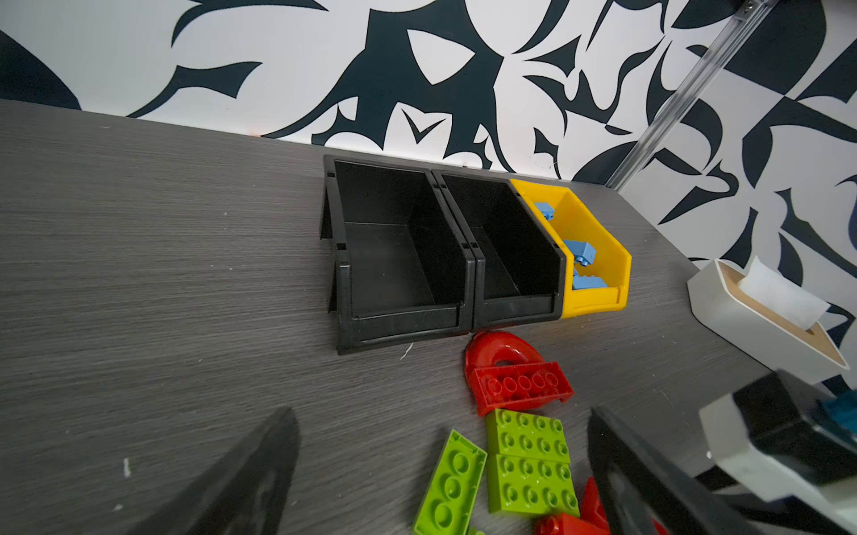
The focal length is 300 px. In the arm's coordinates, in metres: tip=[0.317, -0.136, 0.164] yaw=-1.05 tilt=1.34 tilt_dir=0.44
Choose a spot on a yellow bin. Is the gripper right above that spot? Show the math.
Yellow bin: pixel (576, 225)
Where the gripper would land: (357, 533)
Error right in the picture ≈ 0.248 m
Error up in the picture ≈ 0.324 m
Picture right, in the arm's axes = (cos(yaw), sin(yaw)) = (cos(-1.05), sin(-1.05)) = (0.498, -0.867)
Picture up, in the arm's axes = (-sin(yaw), cos(yaw)) = (0.867, 0.498)
Move = error right × picture right + error up × picture up = 0.248 × (0.498, -0.867) + 0.324 × (0.867, 0.498) = (0.404, -0.054) m
Goal = tip + move = (0.317, -0.136) + (0.404, -0.054) = (0.721, -0.190) m
Length of the move = √(0.404² + (-0.054)²) = 0.408 m
Lined up (within 0.02 m)? 0.408 ≥ 0.02, so no
